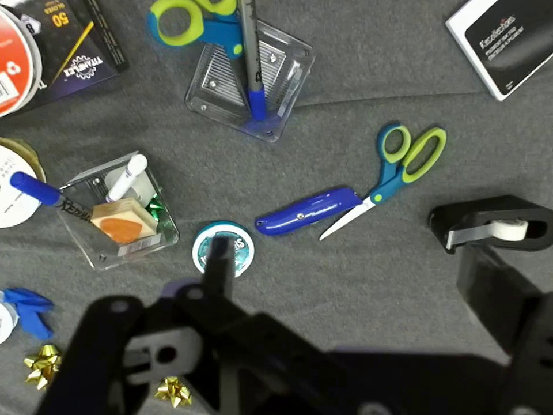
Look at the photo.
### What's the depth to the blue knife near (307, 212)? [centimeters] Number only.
54.1

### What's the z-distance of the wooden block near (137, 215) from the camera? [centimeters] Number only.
44.6

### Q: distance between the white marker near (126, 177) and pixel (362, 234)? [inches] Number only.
12.7

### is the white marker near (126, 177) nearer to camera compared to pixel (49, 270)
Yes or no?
yes

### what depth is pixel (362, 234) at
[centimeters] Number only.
58.4

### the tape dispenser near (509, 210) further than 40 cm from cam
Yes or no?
yes

